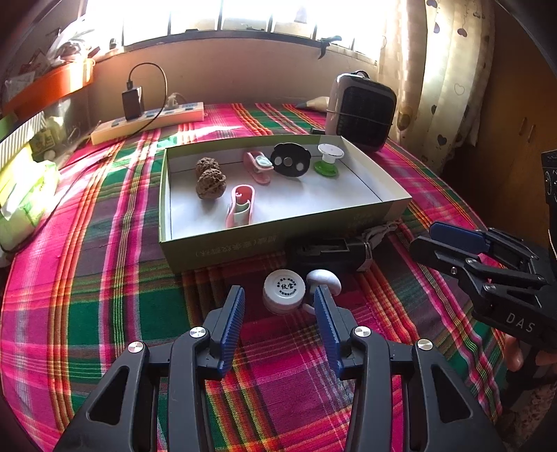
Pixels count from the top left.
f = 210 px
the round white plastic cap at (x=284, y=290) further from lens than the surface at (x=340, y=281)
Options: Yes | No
No
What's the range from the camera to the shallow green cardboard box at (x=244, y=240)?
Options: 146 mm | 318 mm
146 mm
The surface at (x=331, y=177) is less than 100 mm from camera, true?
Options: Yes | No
No
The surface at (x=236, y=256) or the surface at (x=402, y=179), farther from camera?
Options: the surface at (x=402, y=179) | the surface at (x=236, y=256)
the surface at (x=402, y=179)
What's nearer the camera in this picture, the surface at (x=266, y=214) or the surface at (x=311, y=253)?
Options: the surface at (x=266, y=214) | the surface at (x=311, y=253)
the surface at (x=311, y=253)
